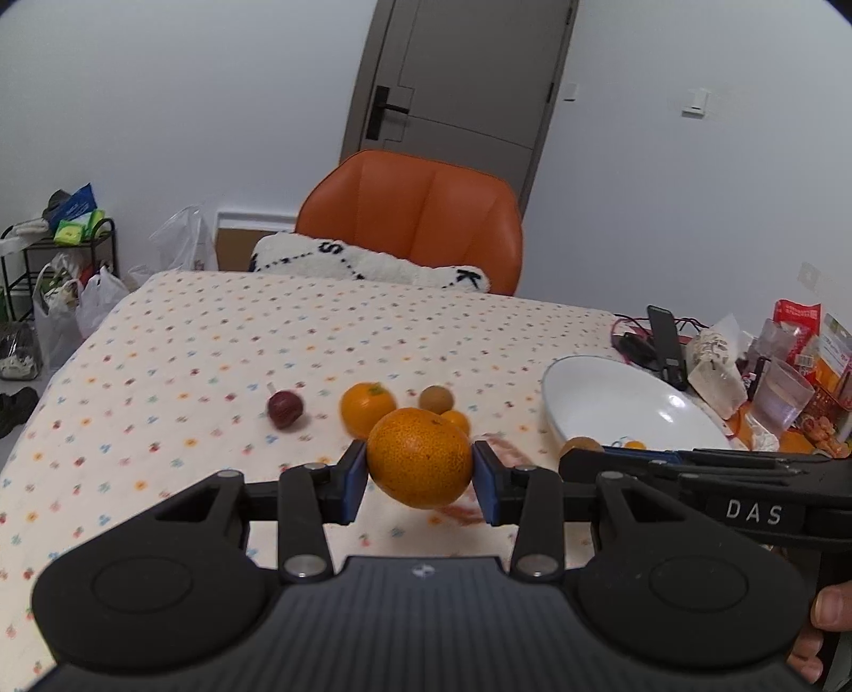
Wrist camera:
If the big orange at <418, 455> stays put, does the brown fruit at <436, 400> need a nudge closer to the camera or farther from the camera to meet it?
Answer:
Closer
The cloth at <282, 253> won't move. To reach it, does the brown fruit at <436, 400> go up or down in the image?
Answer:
Up
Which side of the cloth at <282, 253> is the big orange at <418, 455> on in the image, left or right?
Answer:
Right
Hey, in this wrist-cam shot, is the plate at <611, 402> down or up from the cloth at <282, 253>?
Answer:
Down
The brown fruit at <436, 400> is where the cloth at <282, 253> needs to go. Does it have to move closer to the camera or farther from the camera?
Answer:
Closer
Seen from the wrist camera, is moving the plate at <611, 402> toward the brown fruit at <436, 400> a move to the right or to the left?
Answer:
Left
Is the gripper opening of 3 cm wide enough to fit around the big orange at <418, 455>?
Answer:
No
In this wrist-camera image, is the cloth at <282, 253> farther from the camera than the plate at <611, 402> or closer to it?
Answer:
Farther
